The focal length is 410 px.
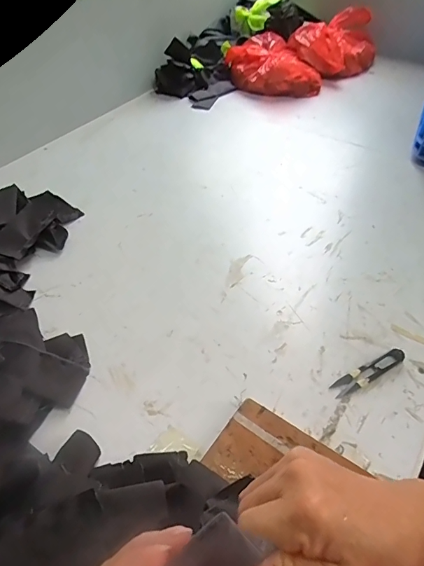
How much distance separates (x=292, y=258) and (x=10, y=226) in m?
0.445

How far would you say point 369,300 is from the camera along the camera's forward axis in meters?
0.566

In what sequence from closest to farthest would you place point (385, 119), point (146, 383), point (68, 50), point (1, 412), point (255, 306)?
point (1, 412) → point (146, 383) → point (255, 306) → point (68, 50) → point (385, 119)

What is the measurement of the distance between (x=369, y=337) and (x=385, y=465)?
161mm

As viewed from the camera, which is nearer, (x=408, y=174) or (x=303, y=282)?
(x=303, y=282)

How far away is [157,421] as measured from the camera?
0.449 meters

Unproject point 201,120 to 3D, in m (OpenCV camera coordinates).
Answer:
(-0.024, -0.384, 0.966)

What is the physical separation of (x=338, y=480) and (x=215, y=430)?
0.217 meters

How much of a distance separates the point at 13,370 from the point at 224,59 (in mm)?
996

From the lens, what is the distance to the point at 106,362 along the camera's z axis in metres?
0.503

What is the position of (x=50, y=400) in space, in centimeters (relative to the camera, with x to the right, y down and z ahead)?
(-18.1, 13.1, 45.6)

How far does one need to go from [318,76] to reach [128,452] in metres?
0.978

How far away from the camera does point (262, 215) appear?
708 mm

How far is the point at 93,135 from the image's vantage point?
0.917m

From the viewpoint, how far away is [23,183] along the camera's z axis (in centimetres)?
78.6

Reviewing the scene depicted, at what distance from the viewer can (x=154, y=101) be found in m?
1.038

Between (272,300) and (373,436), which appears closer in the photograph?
(373,436)

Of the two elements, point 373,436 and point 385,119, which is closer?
point 373,436

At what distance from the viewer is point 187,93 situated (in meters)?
1.045

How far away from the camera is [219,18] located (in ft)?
3.853

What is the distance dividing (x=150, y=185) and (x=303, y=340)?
0.432 metres

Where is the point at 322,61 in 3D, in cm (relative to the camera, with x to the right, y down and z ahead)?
(28.9, -58.0, 107.1)

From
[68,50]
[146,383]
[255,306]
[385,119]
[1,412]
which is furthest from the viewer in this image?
[385,119]
